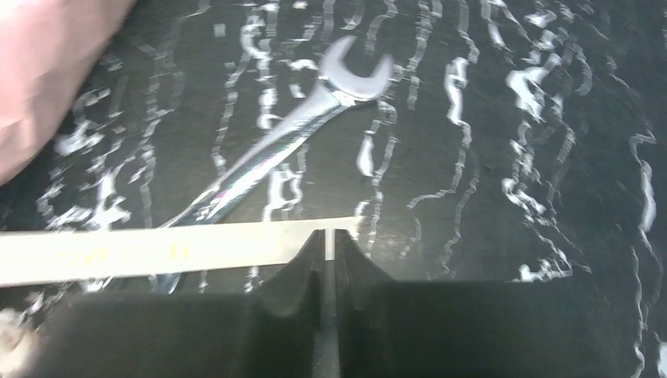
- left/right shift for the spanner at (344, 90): 1.0cm right
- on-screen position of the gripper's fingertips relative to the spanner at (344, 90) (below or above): below
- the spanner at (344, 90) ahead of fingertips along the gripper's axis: 11.2cm
